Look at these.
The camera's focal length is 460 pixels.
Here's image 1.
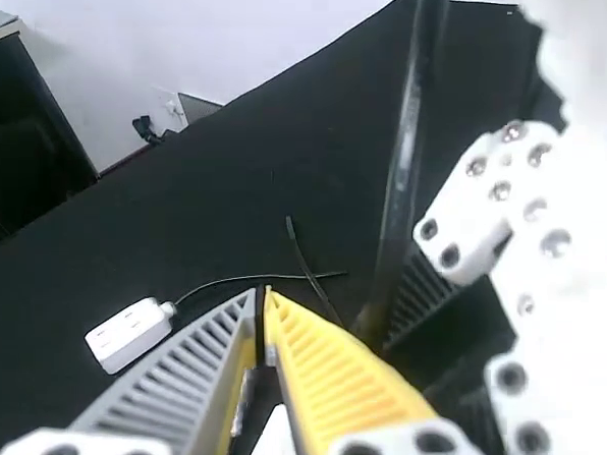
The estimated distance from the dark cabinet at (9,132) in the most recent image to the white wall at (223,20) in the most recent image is 49.0 cm.
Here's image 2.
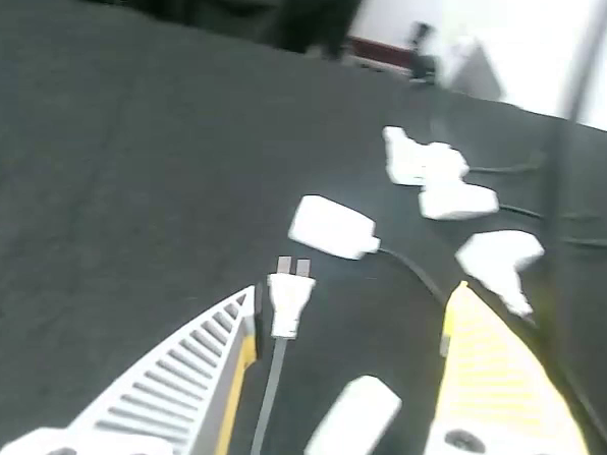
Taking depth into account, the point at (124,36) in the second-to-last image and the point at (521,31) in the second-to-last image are 96.7 cm apart.
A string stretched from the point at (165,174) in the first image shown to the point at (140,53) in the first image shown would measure 84.9 cm.
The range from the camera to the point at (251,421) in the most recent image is 24.8 cm.
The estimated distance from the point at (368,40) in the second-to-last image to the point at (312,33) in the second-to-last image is 30.8 cm.
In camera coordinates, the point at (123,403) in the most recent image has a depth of 8.2 cm.
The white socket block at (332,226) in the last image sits 31.6 cm from the camera.
